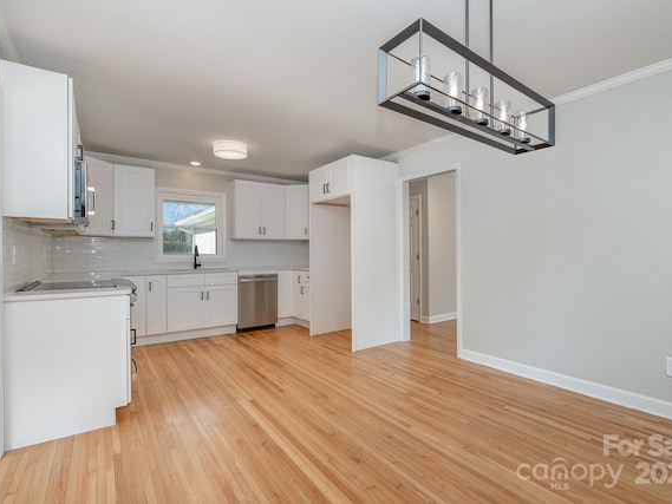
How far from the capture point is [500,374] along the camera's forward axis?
3.13 meters

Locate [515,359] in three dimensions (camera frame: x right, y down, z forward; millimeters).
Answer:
(1680, 1003, 3143)

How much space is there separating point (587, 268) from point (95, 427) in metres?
3.72

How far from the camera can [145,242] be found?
4.80 metres

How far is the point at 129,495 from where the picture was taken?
5.44 ft

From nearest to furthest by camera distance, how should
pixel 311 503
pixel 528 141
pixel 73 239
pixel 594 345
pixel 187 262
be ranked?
pixel 311 503
pixel 528 141
pixel 594 345
pixel 73 239
pixel 187 262

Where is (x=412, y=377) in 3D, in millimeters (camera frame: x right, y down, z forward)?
(710, 1150, 3124)

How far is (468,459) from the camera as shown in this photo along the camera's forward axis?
1.87 meters

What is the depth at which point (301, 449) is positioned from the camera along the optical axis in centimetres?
201

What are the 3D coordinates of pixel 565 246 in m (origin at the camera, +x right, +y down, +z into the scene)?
(1.91, -0.05, 2.79)

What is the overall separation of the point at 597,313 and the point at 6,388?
13.2 feet

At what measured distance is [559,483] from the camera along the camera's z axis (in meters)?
1.66

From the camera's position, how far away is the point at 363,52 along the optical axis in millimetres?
2200

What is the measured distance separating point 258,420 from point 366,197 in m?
2.67

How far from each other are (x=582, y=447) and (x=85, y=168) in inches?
141

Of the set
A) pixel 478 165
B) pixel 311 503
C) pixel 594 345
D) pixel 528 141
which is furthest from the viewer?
pixel 478 165

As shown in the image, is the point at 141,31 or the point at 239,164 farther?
the point at 239,164

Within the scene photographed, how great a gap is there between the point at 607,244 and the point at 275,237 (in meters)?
4.29

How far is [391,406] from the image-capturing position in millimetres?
2532

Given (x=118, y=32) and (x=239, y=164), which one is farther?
(x=239, y=164)

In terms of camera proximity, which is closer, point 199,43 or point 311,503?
point 311,503

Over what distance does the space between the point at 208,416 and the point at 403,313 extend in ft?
8.61

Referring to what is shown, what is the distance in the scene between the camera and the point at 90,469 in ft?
6.16
